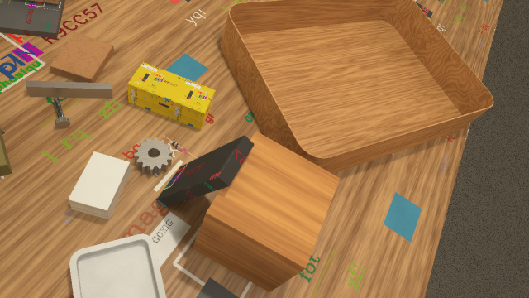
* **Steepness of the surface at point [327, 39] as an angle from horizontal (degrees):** 0
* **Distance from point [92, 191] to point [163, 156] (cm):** 8
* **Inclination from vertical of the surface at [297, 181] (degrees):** 90
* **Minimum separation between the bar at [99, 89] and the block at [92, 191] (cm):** 9
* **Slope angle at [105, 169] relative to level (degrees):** 0
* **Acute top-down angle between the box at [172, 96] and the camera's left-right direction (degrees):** 15
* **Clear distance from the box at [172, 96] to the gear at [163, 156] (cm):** 4
